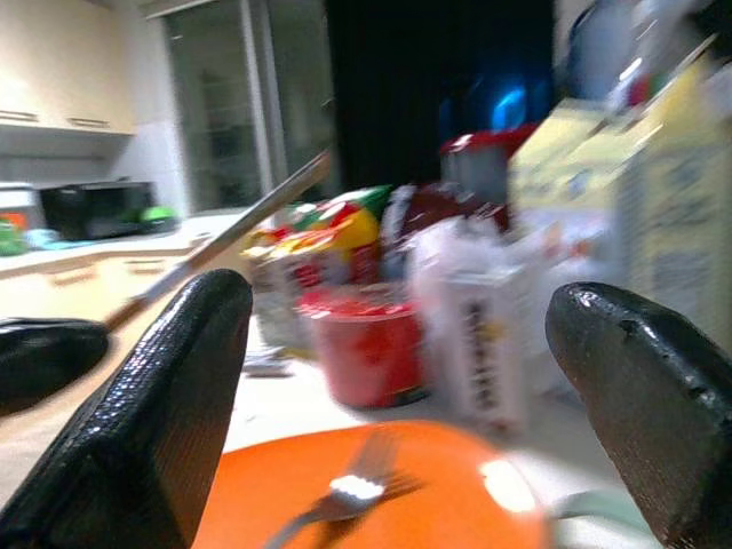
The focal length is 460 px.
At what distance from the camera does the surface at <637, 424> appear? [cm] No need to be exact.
Somewhere near 7 cm.
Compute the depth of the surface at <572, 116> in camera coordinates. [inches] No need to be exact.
It's about 15 in away.
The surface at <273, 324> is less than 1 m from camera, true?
yes
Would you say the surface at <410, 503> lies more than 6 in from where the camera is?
yes
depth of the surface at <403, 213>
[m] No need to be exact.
Close to 0.46 m.
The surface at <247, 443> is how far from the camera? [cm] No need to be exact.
Around 34 cm.
